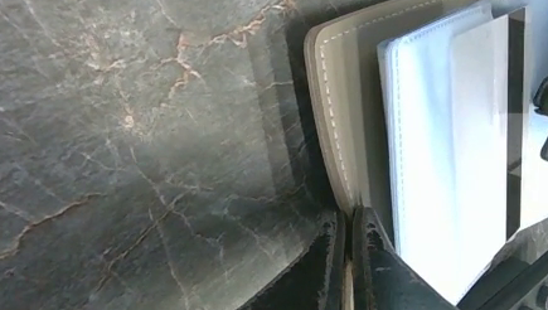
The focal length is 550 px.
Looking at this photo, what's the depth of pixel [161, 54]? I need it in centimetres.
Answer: Roughly 11.8 cm.
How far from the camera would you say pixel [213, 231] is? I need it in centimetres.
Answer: Its depth is about 13.5 cm.
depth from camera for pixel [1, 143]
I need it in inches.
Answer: Close to 4.1 in.
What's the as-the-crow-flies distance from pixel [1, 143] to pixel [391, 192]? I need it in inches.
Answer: Looks like 3.7 in.
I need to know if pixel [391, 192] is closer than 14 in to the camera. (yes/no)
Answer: Yes.
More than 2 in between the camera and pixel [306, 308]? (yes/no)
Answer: Yes.
